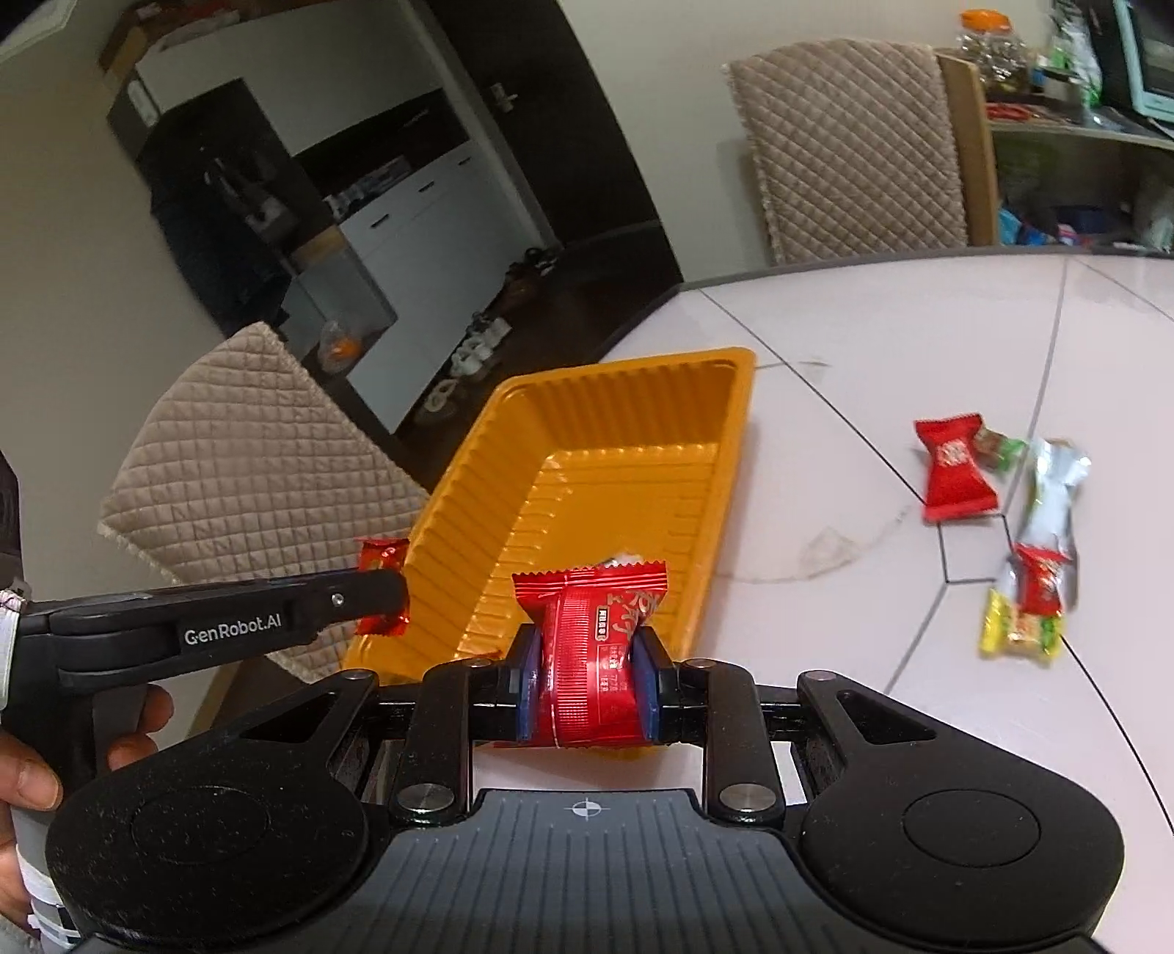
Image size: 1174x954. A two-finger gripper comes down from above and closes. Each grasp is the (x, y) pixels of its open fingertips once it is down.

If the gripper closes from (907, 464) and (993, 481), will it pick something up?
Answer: Yes

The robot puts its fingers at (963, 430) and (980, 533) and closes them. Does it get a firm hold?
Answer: Yes

